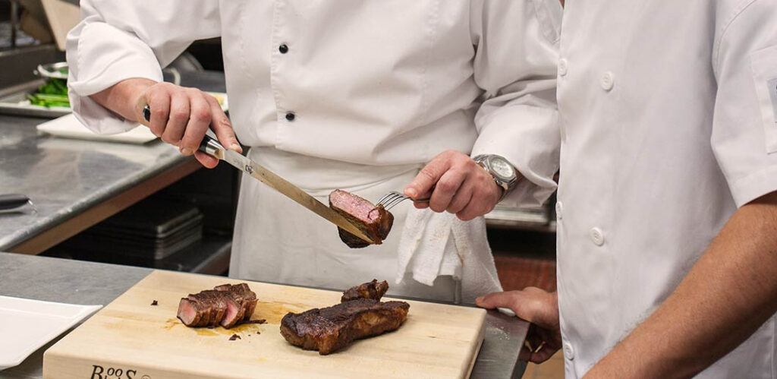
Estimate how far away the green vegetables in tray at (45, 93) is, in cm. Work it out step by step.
Edge pixels: (27, 96), (68, 96)
Real span ~ 15.9 cm
Apparent span = 68 - 27 = 41 px
Focal length ~ 860 px
Depth = focal length * real span / apparent span = 860 * 15.9 / 41 = 333.5 cm
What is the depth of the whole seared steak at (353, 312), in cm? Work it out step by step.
Edge pixels: (288, 343), (406, 302)
Real span ~ 20.2 cm
Apparent span = sqrt((406 - 288)**2 + (343 - 302)**2) = 125 px
Depth = focal length * real span / apparent span = 860 * 20.2 / 125 = 139.0 cm
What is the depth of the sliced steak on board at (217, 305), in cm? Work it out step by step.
Edge pixels: (178, 305), (256, 305)
Real span ~ 13.1 cm
Apparent span = 256 - 178 = 78 px
Depth = focal length * real span / apparent span = 860 * 13.1 / 78 = 144.4 cm
